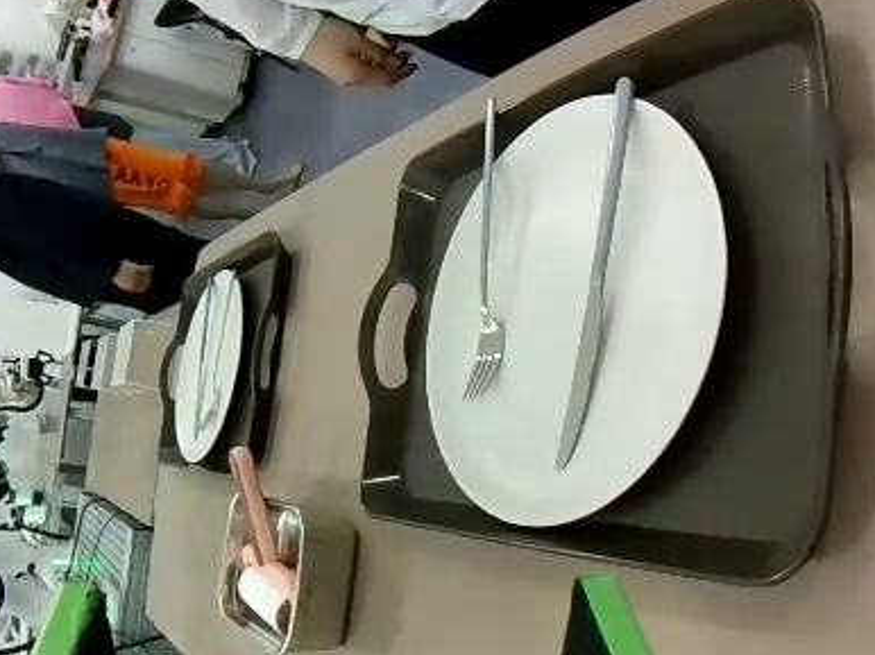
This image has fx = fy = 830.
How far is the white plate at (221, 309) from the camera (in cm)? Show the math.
Real size ≈ 25.5 cm
Opposite edges: (193, 461), (225, 271)
Size in pixels = √((225 − 193)² + (461 − 271)²) = 193 px
Depth = focal length × real size / size in pixels = 830 × 25.5 / 193 = 109.7 cm
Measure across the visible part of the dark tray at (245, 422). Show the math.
Real size ≈ 28.4 cm
Opposite edges: (205, 468), (237, 250)
Size in pixels = √((237 − 205)² + (468 − 250)²) = 220 px
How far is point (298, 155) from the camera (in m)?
3.467
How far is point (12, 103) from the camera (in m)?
3.047
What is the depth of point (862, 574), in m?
0.293
